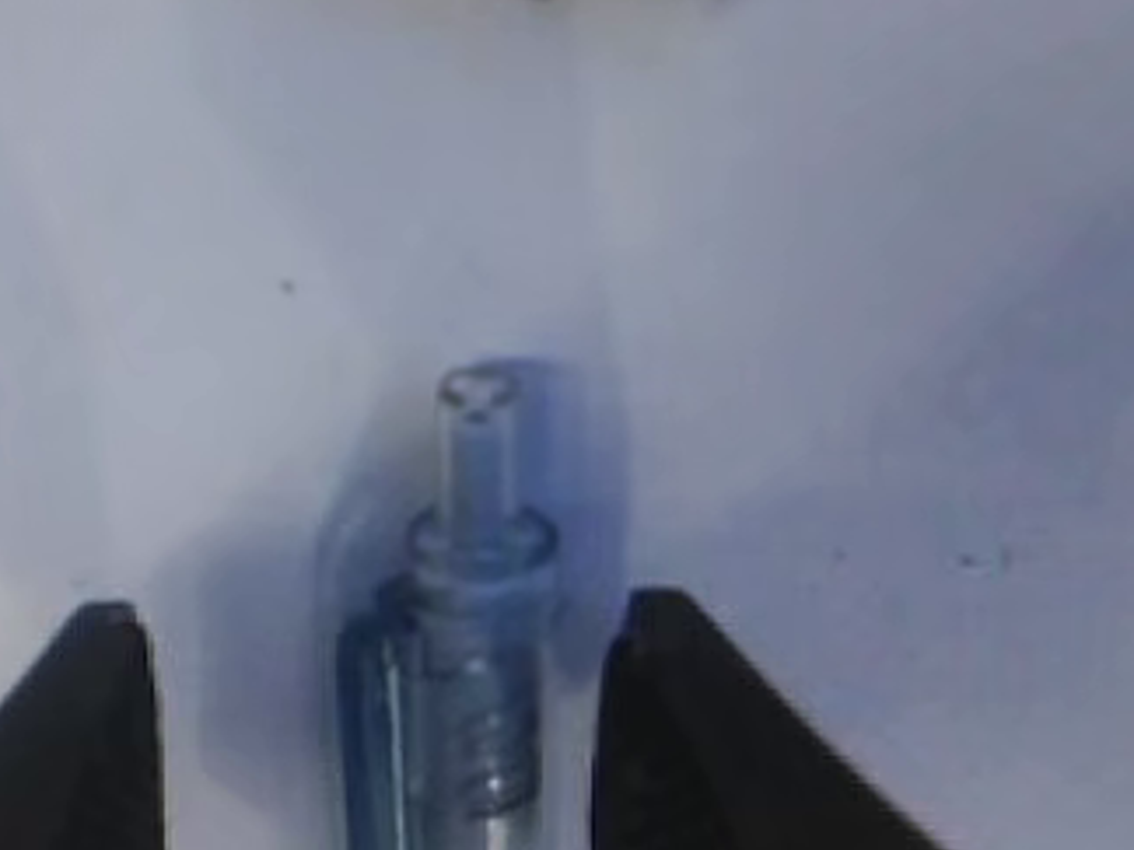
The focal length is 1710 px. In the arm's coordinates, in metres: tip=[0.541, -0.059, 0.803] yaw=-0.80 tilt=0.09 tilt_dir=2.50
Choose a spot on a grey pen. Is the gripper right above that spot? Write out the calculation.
Grey pen: at (439, 666)
Where the gripper would land: (363, 647)
Gap right in the image ≈ 0.006 m
Gap up in the image ≈ 0.000 m
Image right, in the arm's axes = (cos(yaw), sin(yaw)) = (cos(-0.80), sin(-0.80)) = (0.697, -0.717)
Image up, in the arm's axes = (-sin(yaw), cos(yaw)) = (0.717, 0.697)
Move = gap right · image right + gap up · image up = 0.006 · (0.697, -0.717) + 0.000 · (0.717, 0.697) = (0.004, -0.004) m
Target = tip + move = (0.541, -0.059) + (0.004, -0.004) = (0.545, -0.063) m
Distance to move = √(0.004² + (-0.004)²) = 0.006 m
Lined up (within 0.02 m)? 0.006 < 0.02, so yes
